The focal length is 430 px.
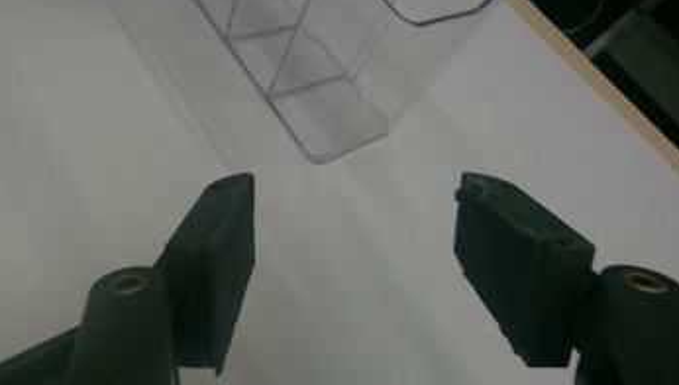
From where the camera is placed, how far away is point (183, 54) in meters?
0.211

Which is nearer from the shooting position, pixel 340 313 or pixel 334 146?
pixel 340 313

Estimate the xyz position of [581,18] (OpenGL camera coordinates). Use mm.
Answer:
(858, 617, -1532)

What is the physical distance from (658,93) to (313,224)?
1681 mm

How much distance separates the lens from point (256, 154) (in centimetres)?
19.8

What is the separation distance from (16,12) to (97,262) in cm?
12.9

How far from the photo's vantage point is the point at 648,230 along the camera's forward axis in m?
0.295

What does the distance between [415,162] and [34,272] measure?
18.1 cm

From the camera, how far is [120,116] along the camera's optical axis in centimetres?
17.9

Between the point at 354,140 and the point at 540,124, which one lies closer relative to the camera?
the point at 354,140

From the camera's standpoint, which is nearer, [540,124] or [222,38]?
[222,38]

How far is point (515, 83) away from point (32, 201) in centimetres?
31.2

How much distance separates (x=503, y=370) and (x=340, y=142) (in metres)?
0.128

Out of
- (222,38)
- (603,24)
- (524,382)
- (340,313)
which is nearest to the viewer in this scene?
(340,313)

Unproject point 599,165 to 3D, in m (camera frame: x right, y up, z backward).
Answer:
(0.185, 0.019, -0.312)

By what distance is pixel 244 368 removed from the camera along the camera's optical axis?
0.494 feet

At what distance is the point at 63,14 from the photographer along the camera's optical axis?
194 mm

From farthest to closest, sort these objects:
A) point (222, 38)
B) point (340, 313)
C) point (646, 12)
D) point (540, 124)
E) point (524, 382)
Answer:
point (646, 12)
point (540, 124)
point (222, 38)
point (524, 382)
point (340, 313)

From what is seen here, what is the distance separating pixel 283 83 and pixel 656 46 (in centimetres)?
163.7

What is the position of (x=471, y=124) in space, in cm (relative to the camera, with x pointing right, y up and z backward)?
(8.4, 4.3, -27.6)

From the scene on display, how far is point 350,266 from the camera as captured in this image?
189 mm

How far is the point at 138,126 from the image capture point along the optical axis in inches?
7.08

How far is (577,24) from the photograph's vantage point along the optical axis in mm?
1548
